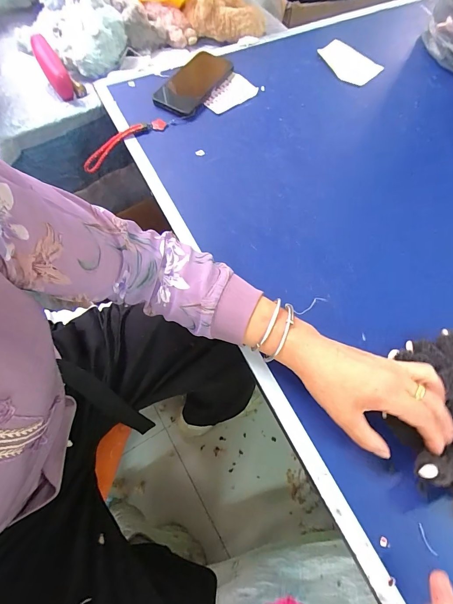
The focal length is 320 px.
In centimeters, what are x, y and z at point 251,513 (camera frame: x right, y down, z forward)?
(6.2, 51.6, 77.7)

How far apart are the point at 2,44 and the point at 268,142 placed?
568 mm

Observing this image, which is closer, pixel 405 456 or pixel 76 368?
pixel 405 456

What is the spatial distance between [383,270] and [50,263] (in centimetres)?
41.6

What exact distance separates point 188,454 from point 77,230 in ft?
2.34

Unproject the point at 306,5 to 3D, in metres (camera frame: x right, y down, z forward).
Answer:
(0.291, -1.078, 1.156)

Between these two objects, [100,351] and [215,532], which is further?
[215,532]

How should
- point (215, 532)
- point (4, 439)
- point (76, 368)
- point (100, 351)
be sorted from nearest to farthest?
point (4, 439) < point (76, 368) < point (100, 351) < point (215, 532)

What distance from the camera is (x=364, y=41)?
2.071 ft

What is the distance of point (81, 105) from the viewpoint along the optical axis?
1.884 feet

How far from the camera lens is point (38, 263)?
26.4cm

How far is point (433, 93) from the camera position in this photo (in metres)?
0.60

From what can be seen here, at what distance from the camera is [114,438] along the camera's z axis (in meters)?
0.57

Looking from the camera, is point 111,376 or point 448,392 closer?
point 448,392

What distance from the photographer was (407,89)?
1.986 feet

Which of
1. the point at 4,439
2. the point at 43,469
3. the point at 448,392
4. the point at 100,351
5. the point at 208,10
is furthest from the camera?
the point at 208,10

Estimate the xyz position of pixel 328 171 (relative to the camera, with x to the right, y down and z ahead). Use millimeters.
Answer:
(166, -212, 514)

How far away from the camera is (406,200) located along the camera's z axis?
0.50 meters

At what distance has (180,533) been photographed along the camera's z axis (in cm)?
71.7

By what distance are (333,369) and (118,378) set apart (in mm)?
318

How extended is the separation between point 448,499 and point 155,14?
2.965 feet

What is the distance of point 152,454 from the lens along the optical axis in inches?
32.48

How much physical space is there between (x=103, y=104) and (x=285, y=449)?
0.87 m
